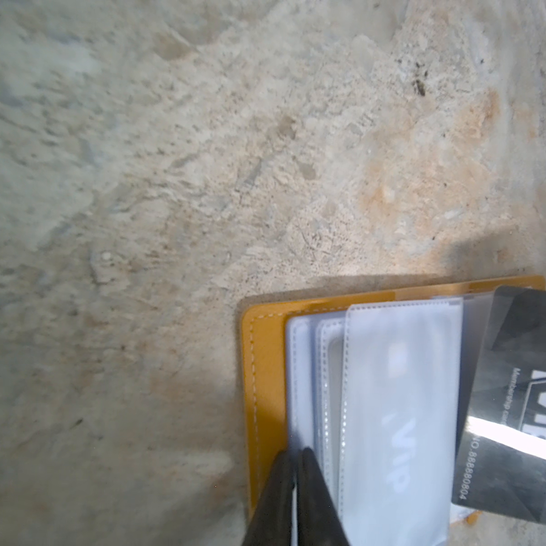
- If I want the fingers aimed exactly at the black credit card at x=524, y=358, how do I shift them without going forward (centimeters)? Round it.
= right 9 and up 1
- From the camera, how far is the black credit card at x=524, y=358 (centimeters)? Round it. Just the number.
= 12
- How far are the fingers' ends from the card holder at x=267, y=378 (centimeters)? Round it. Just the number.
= 3
